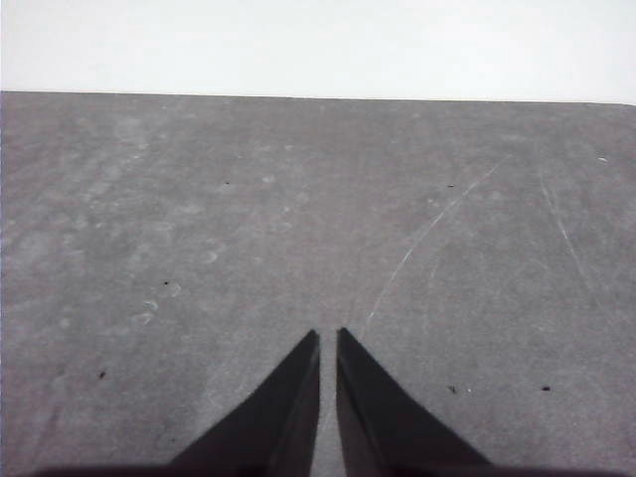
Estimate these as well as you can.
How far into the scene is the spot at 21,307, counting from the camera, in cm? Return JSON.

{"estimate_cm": 29.5}

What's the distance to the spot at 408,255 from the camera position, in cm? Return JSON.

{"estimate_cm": 35.8}

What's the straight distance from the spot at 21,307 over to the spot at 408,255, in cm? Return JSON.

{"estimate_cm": 27.5}

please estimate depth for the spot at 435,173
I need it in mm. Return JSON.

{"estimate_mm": 487}

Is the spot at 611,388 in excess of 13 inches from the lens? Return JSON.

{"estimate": false}

